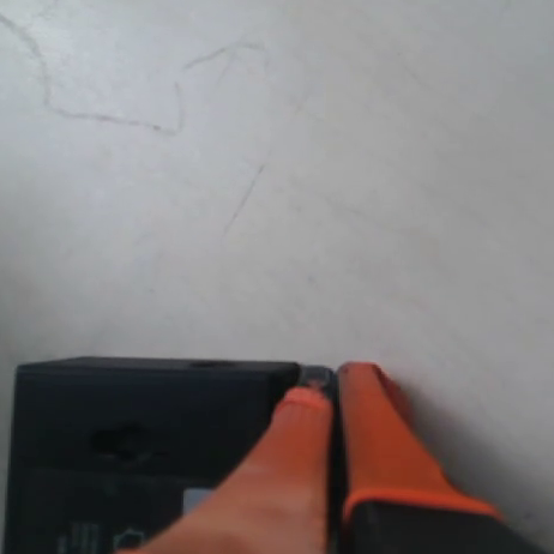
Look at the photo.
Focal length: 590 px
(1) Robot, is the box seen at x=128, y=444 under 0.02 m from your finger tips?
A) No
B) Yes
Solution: A) No
